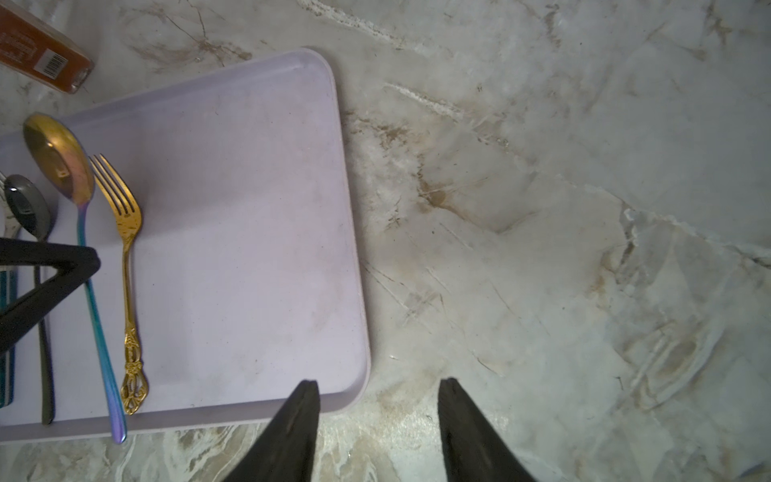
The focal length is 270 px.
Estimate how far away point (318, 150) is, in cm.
22.3
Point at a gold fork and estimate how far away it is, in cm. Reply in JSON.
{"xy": [121, 201], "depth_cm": 24.1}
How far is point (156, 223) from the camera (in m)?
0.241
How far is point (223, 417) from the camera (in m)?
0.214
